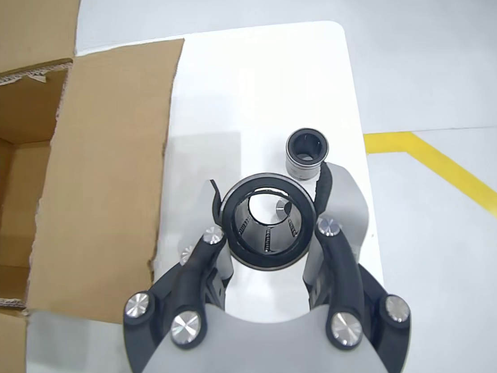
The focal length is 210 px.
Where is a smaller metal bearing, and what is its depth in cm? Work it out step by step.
Position in the image: (303, 152)
Edge pixels: (286, 154), (327, 154)
Span in pixels = 327 - 286 = 41 px
Actual span ≈ 4.9 cm
Depth = focal length × actual span / span in pixels = 210 × 4.9 / 41 = 25.1 cm
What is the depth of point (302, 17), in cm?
118.6
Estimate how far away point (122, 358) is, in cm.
27.7
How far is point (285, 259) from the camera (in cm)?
10.7
